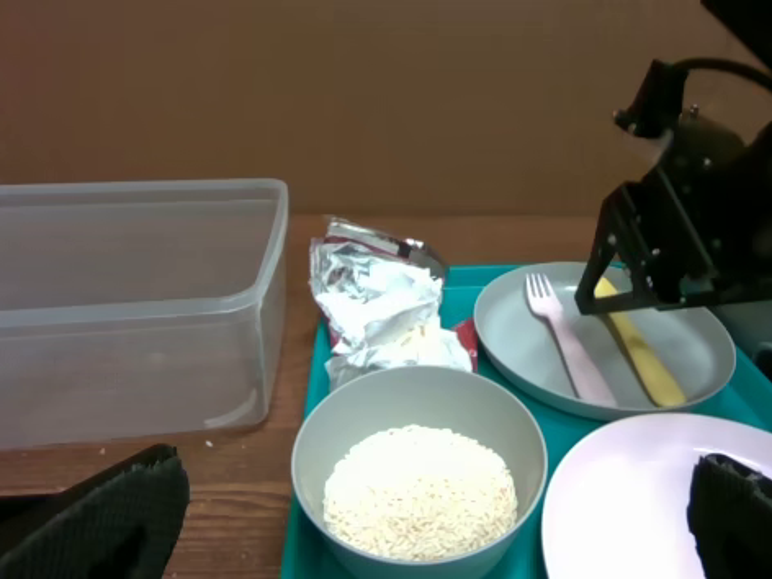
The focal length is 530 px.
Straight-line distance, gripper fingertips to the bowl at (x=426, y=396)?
~21.0 centimeters
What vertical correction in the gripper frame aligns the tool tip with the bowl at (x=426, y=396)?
down: 11.7 centimeters
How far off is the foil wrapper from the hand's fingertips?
~29.9 centimeters
